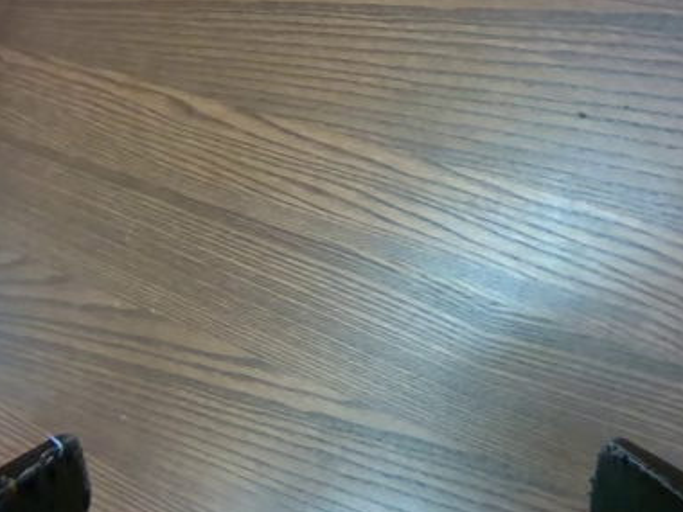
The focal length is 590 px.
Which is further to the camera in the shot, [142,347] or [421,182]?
[142,347]

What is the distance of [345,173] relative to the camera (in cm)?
39.5

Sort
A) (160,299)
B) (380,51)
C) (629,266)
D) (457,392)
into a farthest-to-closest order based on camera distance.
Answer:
(160,299)
(380,51)
(457,392)
(629,266)

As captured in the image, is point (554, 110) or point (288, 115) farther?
point (288, 115)

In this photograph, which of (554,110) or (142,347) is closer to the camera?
(554,110)

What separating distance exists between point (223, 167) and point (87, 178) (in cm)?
12.3

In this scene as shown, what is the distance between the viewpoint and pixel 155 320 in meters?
0.43

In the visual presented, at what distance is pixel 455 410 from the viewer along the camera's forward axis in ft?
1.19

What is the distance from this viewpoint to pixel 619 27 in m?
0.35

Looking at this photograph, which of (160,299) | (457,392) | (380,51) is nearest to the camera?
(457,392)

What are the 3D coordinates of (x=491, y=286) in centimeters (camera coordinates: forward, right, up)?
(36.1, 9.3, -1.9)

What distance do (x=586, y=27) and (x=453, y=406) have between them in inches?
9.71

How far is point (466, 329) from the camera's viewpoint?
0.36m

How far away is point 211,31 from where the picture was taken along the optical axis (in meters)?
0.43

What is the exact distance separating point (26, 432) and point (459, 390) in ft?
1.14

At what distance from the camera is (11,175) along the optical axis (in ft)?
1.59

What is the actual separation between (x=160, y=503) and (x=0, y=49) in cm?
40.4

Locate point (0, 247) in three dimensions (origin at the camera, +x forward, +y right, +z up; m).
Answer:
(0.484, -0.286, 0.007)

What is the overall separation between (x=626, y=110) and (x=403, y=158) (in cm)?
13.6

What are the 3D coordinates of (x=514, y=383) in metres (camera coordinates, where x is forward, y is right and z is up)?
(0.353, 0.105, -0.077)

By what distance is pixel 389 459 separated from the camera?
1.225 feet

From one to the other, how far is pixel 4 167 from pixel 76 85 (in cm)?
9.6

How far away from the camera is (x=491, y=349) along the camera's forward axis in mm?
359
